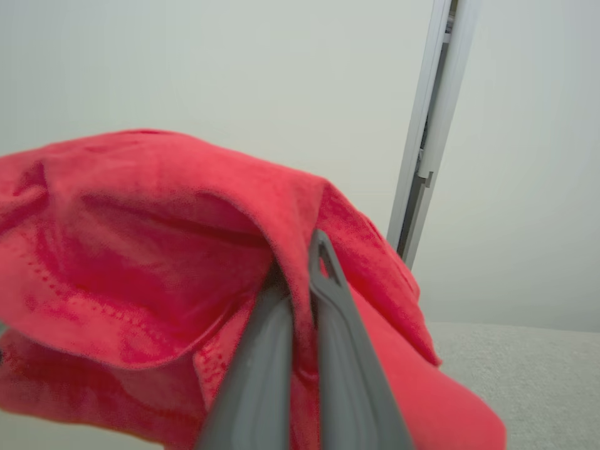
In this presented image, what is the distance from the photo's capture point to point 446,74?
551 millimetres

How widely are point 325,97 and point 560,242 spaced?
618mm

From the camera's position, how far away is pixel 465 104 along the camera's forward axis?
0.565 meters

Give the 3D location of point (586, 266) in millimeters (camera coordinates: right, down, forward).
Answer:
(679, 98, 687)

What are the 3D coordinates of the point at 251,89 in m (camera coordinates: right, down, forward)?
(-0.091, -0.253, 0.572)

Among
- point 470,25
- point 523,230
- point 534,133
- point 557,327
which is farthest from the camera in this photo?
point 557,327

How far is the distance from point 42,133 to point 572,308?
1281 millimetres

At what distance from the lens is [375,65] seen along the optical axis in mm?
547

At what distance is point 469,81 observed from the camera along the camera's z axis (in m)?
0.548

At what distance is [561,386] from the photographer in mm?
317

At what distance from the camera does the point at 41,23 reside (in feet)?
1.759

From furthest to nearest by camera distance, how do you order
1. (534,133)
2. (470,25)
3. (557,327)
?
1. (557,327)
2. (534,133)
3. (470,25)

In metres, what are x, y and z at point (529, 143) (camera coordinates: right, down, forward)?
(0.455, -0.163, 0.585)

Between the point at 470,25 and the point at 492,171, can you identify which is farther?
the point at 492,171

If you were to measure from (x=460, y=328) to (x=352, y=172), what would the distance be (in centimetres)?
34.6

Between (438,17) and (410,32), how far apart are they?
0.053m

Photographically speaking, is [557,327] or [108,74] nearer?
[108,74]

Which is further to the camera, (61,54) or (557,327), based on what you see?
(557,327)

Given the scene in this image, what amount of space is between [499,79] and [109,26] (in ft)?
2.338

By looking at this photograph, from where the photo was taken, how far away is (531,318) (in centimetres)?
75.5

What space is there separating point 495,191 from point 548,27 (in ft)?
1.001

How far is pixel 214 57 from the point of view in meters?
0.552

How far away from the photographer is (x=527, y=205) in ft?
2.085
